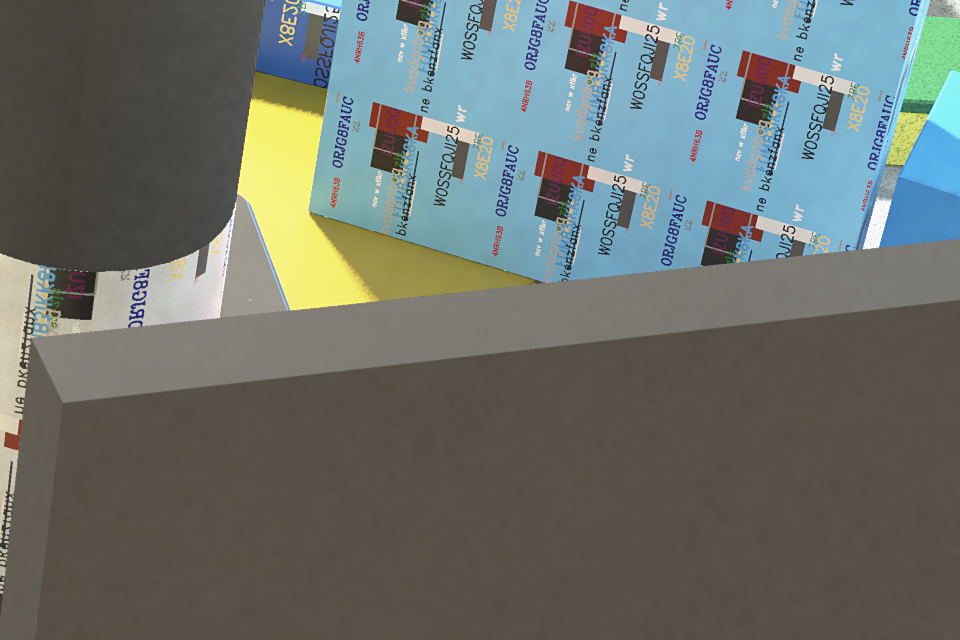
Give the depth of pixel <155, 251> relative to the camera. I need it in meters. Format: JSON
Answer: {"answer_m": 0.96}
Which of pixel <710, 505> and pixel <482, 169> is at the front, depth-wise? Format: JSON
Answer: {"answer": "pixel <710, 505>"}
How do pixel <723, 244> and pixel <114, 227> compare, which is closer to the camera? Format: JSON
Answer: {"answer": "pixel <114, 227>"}
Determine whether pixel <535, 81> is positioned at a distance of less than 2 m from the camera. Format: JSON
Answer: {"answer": true}
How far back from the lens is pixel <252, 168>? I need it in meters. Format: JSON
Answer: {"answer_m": 1.30}
